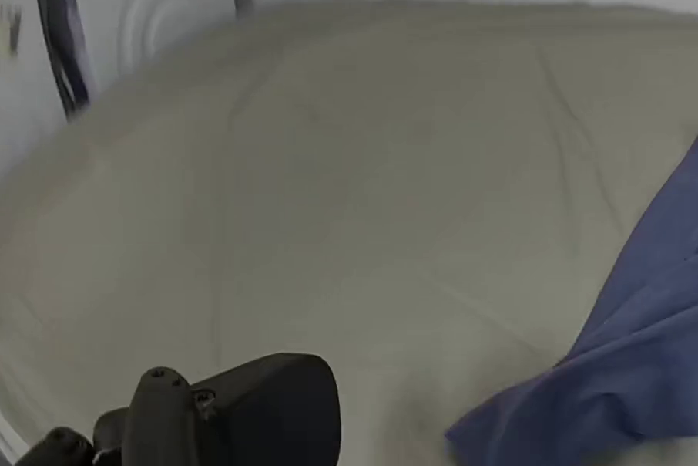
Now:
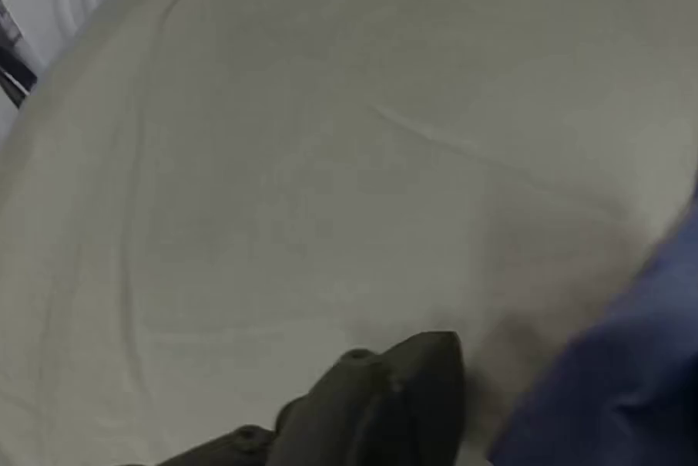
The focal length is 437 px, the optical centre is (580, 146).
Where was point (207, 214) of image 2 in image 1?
[287, 290]
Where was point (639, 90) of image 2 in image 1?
[555, 285]
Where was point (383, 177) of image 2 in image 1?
[407, 301]
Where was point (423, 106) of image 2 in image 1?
[435, 267]
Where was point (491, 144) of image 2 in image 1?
[470, 299]
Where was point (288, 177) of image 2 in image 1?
[348, 286]
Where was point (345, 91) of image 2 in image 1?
[388, 242]
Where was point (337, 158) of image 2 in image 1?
[380, 283]
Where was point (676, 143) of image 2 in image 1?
[566, 319]
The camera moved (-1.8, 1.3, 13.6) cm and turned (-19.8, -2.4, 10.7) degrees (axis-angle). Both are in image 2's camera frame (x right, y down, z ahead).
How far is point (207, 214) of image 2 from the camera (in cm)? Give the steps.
Match in image 1: (287, 290)
Lens distortion: too large to triangulate
Depth ≈ 13.7 cm
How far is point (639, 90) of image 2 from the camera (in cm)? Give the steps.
Match in image 1: (555, 285)
Lens distortion: small
Corrected for the turn = (555, 285) rotated by (19.8, 2.4, -10.7) degrees = (585, 131)
Disparity in x = 585 − 639 = -54 px
Pixels from centre = 585 − 580 = 5 px
Depth = (focal length × move right − pixels from centre × move ahead) / disparity = (437 × (-1.8) − 5 × 13.6) / (-54) = (-786.6 − 68) / (-54) = -854.6 / (-54) = 15.8 cm
